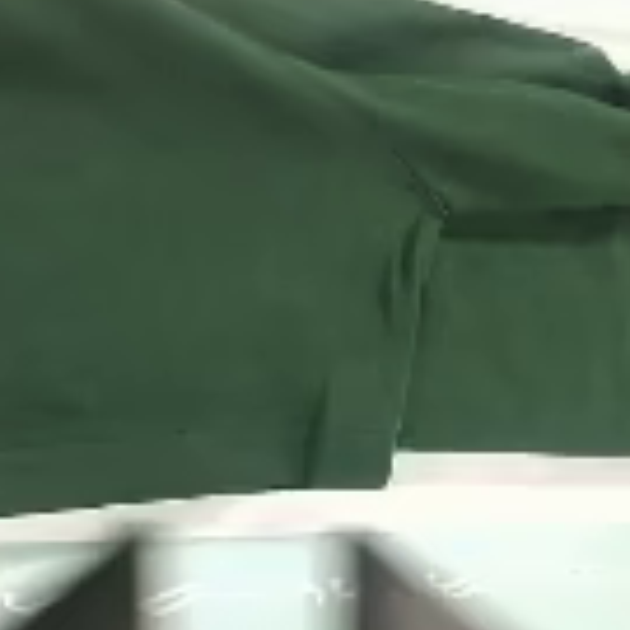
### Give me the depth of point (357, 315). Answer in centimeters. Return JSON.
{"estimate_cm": 35}

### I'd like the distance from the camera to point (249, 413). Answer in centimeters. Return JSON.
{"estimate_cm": 34}

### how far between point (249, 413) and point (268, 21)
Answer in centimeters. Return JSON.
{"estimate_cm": 12}

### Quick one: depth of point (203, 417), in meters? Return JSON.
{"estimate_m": 0.33}

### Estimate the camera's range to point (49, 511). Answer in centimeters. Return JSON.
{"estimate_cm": 32}

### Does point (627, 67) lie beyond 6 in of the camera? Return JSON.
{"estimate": true}

